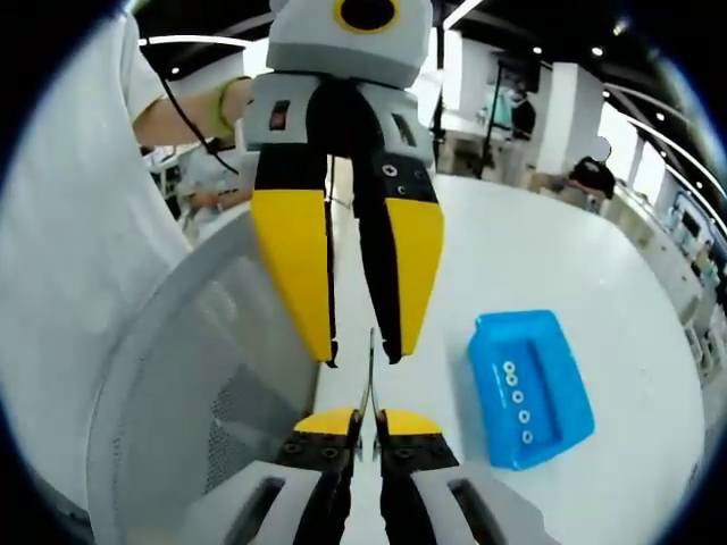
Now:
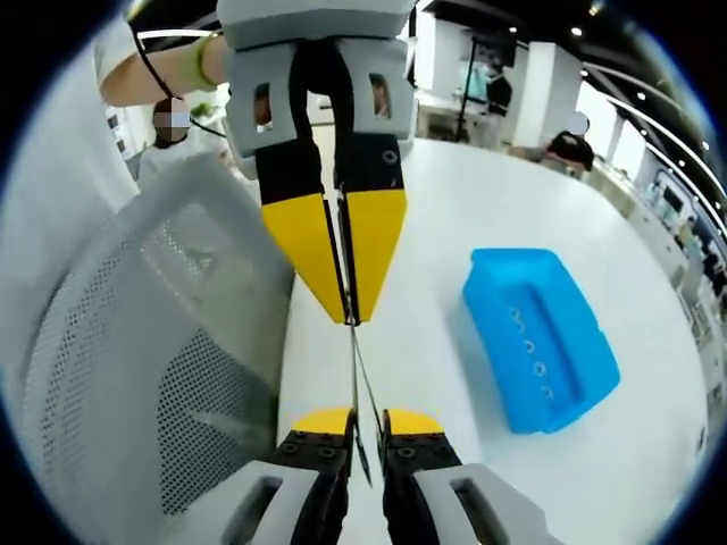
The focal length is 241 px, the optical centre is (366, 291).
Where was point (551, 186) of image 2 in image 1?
[567, 227]
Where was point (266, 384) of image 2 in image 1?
[296, 411]
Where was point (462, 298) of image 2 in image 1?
[467, 353]
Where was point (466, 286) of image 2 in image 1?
[470, 344]
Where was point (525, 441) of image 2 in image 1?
[504, 474]
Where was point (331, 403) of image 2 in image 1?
hidden
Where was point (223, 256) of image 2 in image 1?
[264, 304]
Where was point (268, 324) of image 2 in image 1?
[301, 362]
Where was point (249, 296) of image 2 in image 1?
[285, 339]
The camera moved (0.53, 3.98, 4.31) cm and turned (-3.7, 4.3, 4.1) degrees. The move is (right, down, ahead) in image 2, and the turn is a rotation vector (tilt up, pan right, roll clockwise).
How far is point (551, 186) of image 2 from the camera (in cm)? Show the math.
Same point in image 1: (567, 227)
Lens distortion: too large to triangulate
Depth ≈ 49.9 cm
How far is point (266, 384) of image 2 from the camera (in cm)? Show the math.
Same point in image 1: (296, 411)
Lens distortion: too large to triangulate
Depth ≈ 19.3 cm
